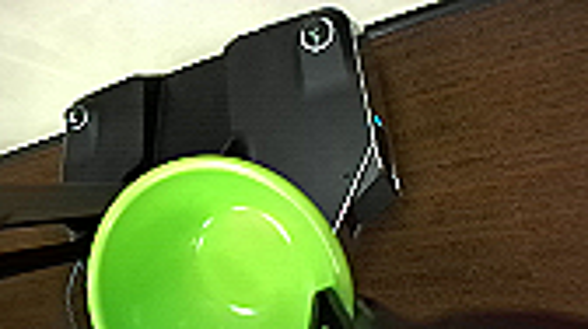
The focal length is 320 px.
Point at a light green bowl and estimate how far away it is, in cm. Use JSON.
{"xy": [218, 253], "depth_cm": 17.8}
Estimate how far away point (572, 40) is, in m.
0.599
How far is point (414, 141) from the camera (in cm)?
67.0
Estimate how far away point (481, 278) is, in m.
0.651
